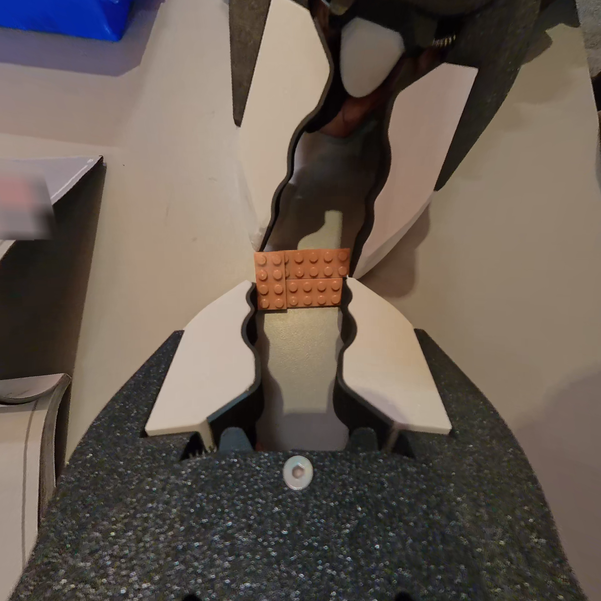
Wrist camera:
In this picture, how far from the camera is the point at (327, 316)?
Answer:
147 mm.
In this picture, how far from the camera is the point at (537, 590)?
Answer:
37 mm.
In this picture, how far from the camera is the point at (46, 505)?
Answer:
117 mm.
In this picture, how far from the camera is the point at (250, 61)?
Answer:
92 mm.
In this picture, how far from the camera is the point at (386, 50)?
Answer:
103 mm.
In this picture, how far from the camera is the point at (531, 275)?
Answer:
156 mm.
